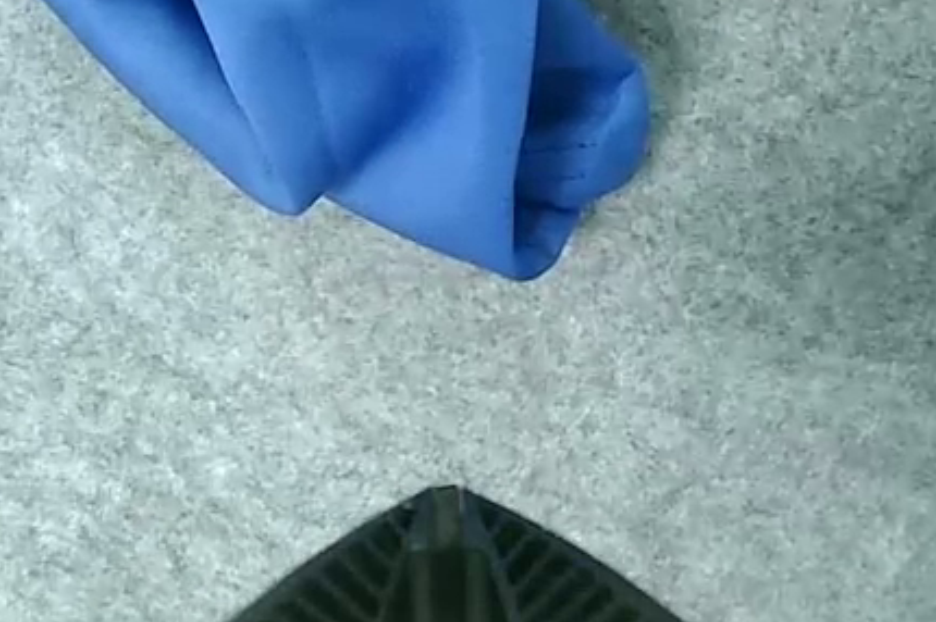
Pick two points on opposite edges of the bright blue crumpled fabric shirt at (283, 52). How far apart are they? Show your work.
Real span ~ 11.5 cm
Opposite edges: (92, 52), (627, 52)
Apparent span = 627 - 92 = 535 px
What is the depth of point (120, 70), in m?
0.212
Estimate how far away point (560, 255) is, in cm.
21.4
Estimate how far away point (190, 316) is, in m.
0.245
